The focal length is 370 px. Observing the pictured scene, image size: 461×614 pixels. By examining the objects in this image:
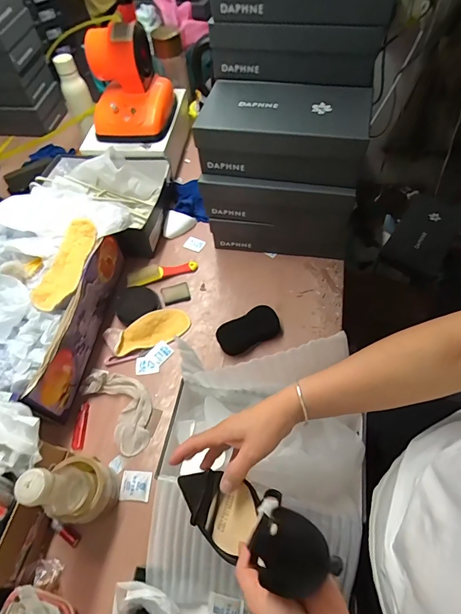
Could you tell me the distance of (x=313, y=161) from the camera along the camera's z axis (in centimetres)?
62.7

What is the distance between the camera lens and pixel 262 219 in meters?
0.766

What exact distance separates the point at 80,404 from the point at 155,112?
70.9 centimetres

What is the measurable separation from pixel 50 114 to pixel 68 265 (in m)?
0.742

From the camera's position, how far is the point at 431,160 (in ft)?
4.077

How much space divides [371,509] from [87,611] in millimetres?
436

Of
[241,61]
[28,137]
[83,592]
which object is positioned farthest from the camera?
[28,137]

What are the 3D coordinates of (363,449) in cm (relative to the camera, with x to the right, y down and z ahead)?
(19.1, 20.6, 52.9)

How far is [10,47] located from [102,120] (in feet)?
1.102

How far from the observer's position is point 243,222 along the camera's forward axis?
30.86 inches

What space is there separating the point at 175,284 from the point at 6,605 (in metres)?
0.583

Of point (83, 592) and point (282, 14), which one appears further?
point (282, 14)

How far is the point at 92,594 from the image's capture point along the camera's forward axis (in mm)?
545

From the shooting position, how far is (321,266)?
0.816 meters

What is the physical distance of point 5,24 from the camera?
3.040 feet

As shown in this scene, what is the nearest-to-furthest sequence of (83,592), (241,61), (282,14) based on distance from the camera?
(83,592) → (282,14) → (241,61)

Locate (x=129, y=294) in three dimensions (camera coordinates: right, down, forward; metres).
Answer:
(-0.212, -0.027, 0.771)

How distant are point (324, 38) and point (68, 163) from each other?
26.22 inches

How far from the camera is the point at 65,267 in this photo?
0.675 meters

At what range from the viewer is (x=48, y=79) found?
3.629ft

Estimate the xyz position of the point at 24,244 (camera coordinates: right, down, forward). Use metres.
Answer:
(-0.396, -0.121, 0.702)

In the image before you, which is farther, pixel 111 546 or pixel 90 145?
pixel 90 145

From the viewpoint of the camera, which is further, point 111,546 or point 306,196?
point 306,196
